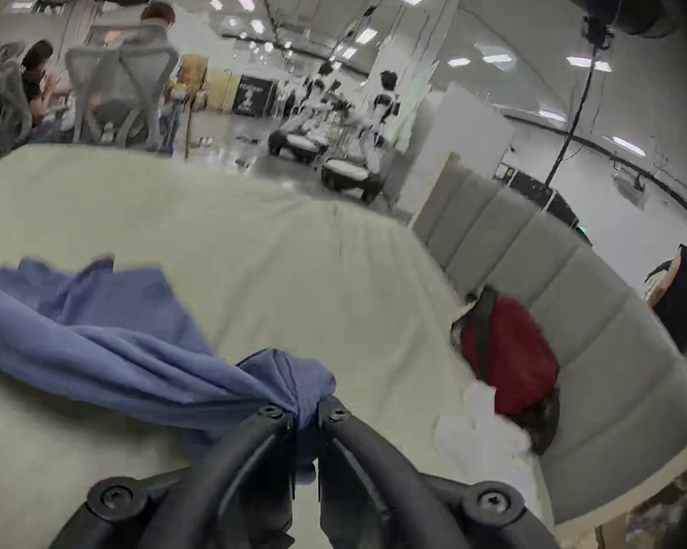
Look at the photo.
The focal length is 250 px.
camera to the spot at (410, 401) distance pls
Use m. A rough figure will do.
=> 0.35
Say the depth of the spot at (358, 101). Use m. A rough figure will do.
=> 2.19
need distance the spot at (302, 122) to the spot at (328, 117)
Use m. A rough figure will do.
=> 0.38
